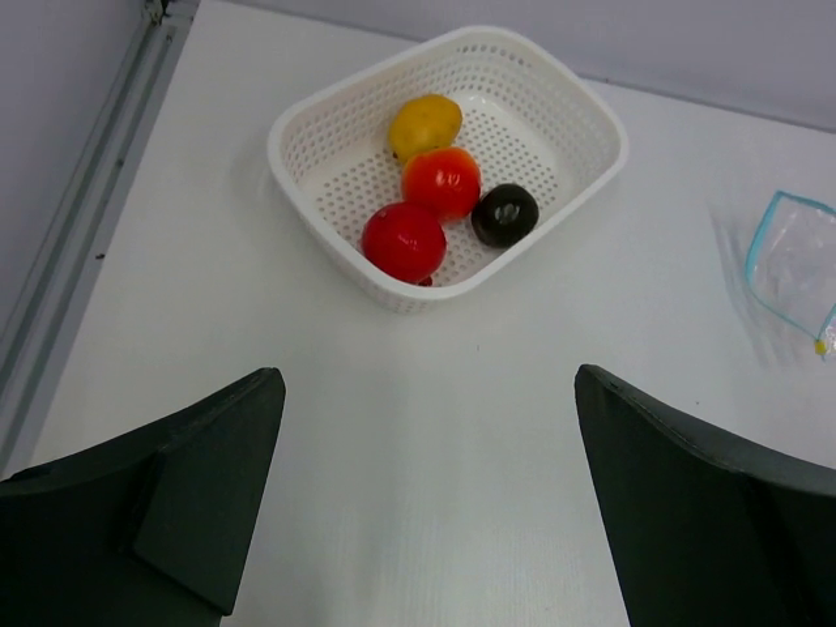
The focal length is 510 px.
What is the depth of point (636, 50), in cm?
69.0
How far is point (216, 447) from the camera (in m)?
0.105
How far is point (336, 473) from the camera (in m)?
0.415
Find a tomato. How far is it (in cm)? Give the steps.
Position in the image: (439, 179)
Opposite edges: (402, 185), (480, 185)
Size in the image = 480 - 402 = 78 px
Actual size ≈ 7.5 cm
Distance from the camera = focal length · actual size / size in the image = 510 · 7.5 / 78 = 49.0 cm
